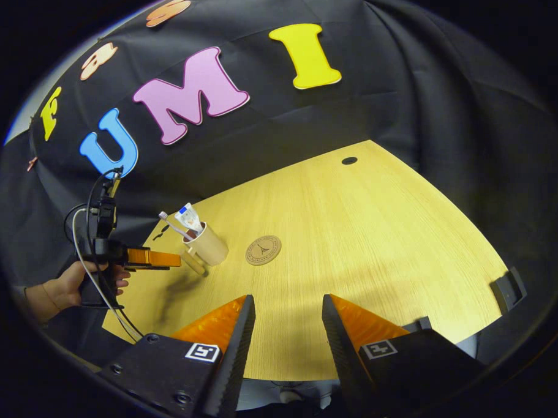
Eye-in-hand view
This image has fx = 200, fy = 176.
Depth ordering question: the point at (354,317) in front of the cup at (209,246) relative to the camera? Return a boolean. true
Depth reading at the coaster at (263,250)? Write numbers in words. forty-two centimetres
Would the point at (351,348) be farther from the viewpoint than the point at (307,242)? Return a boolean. false
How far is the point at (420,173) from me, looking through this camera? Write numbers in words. sixty-one centimetres
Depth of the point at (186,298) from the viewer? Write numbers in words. thirty-nine centimetres
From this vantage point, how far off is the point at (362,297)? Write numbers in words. twenty-three centimetres
